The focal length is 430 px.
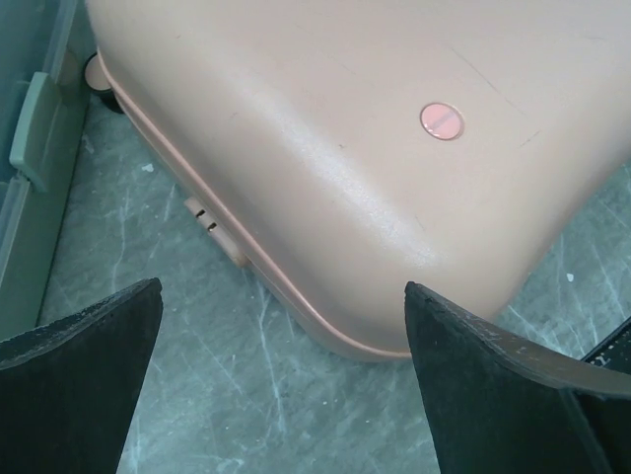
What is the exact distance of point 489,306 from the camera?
251 millimetres

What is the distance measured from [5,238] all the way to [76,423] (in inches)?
11.43

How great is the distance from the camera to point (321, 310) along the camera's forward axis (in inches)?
11.57

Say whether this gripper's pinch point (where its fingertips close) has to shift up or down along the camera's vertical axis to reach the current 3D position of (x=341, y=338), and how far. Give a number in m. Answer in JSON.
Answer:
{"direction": "down", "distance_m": 0.053}

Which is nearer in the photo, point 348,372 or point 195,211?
point 195,211

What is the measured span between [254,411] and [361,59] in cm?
31.6

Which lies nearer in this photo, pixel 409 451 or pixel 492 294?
pixel 492 294

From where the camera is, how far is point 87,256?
427mm

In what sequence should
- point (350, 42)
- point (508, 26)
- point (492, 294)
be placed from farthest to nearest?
point (508, 26)
point (350, 42)
point (492, 294)

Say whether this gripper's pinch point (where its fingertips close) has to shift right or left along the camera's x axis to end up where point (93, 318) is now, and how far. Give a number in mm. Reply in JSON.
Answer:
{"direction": "left", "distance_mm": 42}

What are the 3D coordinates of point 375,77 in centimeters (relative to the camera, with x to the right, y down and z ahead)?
(3.7, -10.0, 27.0)

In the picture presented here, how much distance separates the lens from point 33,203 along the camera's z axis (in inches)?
13.64

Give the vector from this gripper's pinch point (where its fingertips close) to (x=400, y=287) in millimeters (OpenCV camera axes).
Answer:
(61, 11, 97)

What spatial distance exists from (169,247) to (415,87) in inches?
11.73

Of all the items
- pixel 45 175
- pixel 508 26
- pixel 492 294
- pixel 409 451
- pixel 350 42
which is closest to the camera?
pixel 492 294

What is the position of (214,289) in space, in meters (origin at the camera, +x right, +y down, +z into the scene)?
(-0.104, 0.054, 0.435)

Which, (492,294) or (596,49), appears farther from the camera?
(596,49)

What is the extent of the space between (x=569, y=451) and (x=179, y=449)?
15.22 inches

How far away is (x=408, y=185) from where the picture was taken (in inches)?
9.66

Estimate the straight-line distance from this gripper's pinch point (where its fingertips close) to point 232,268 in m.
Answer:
0.308

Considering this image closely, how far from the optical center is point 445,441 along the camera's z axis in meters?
0.110

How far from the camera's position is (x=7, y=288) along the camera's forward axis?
0.316 m

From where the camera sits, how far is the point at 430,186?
9.71 inches

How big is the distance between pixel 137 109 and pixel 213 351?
9.14 inches

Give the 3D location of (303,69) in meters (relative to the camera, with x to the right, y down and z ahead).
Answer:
(-0.008, -0.105, 0.267)

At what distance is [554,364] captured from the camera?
0.081 m

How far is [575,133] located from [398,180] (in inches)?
5.20
